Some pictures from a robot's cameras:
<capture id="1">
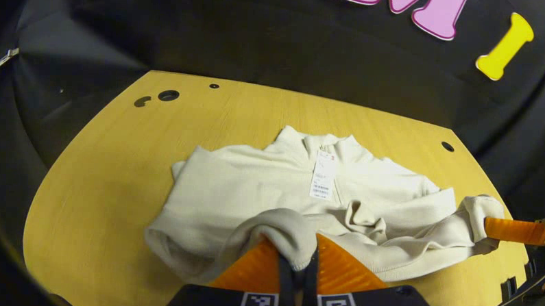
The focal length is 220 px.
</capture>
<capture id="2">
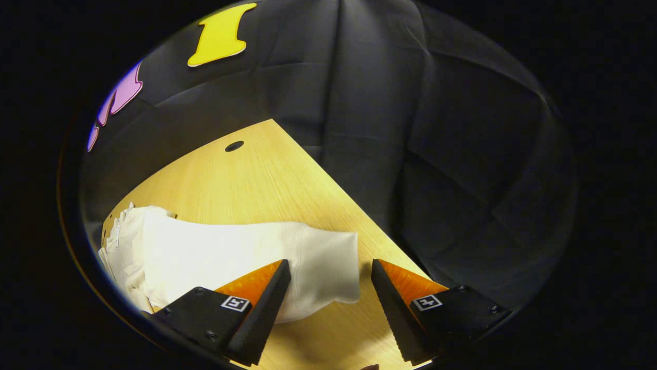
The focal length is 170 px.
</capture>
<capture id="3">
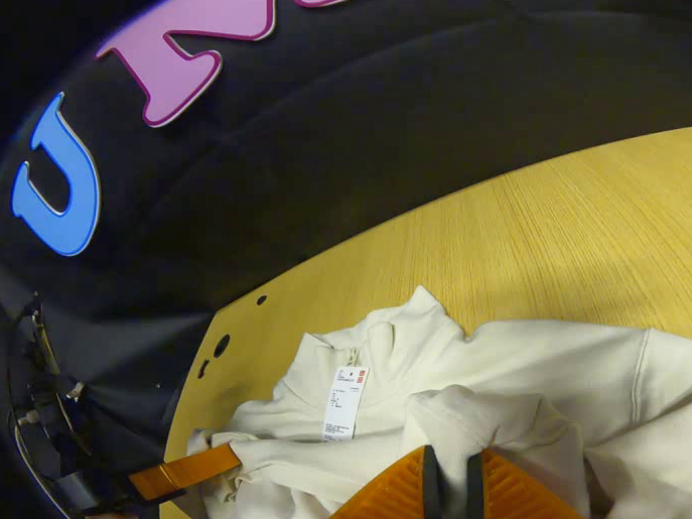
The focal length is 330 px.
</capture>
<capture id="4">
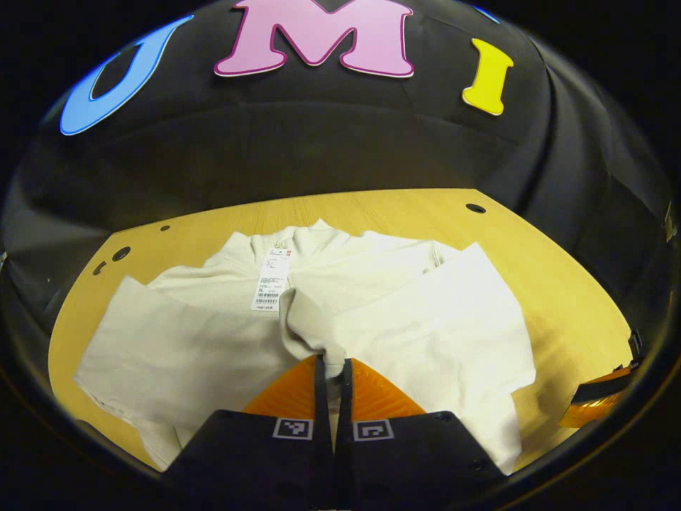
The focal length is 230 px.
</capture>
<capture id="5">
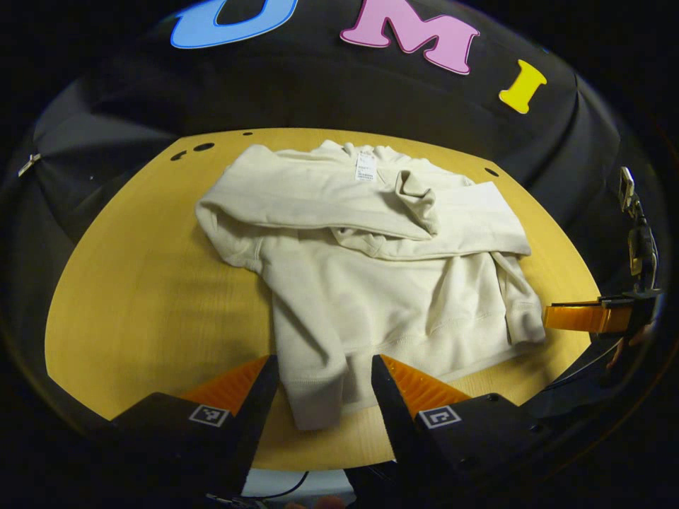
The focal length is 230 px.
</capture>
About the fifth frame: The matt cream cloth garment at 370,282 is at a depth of 222 millimetres.
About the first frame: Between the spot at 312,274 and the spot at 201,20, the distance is 503 millimetres.
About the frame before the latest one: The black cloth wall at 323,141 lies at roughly 384 millimetres from the camera.
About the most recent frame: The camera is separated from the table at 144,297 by 178 millimetres.
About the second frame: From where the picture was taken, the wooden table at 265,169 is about 264 millimetres away.
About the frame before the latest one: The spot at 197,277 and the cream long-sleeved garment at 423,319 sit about 279 millimetres from each other.
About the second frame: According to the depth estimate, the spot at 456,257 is 401 millimetres from the camera.
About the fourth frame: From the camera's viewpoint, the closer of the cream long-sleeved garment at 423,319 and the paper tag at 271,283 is the cream long-sleeved garment.
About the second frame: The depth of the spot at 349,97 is 414 millimetres.
